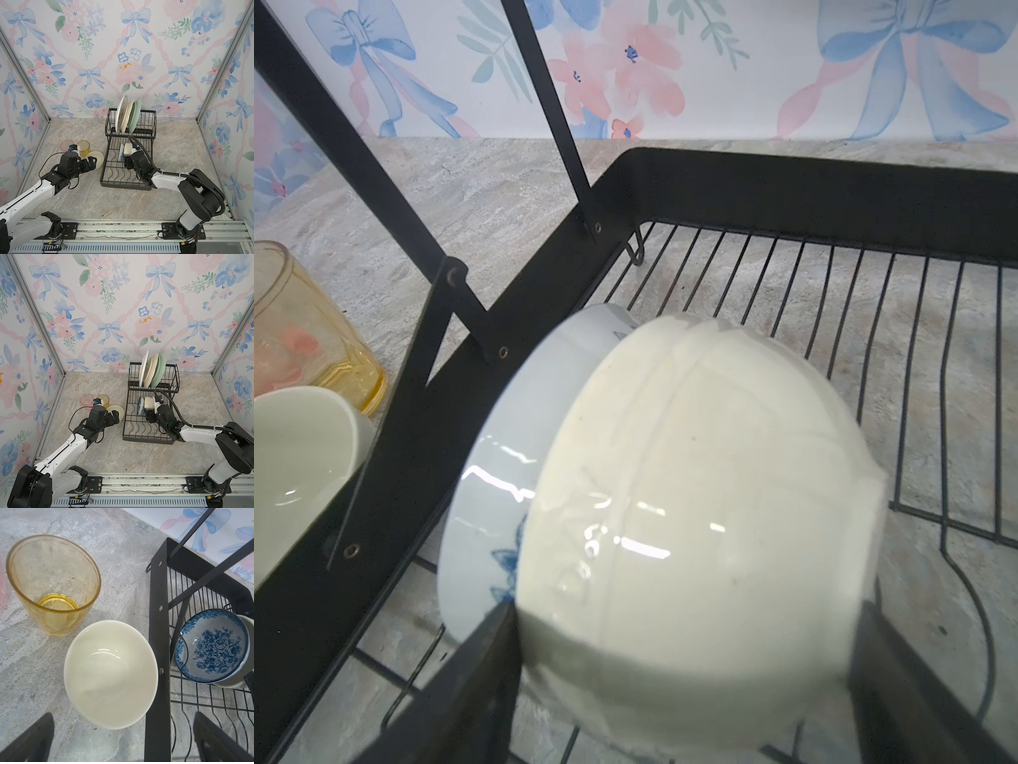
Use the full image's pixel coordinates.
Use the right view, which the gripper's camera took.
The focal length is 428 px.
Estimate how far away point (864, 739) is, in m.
0.085
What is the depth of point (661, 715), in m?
0.081
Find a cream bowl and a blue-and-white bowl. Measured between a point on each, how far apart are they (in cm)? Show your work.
Cream bowl: at (700, 477), depth ≈ 8.3 cm
Blue-and-white bowl: at (494, 477), depth ≈ 9.4 cm
Offset across the image ≈ 4.4 cm
Depth offset = 9.4 - 8.3 = 1.1 cm
Total distance = sqrt(offset across the image^2 + depth offset^2) = sqrt(4.4^2 + 1.1^2) = 4.5 cm
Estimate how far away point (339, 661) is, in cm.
16.8
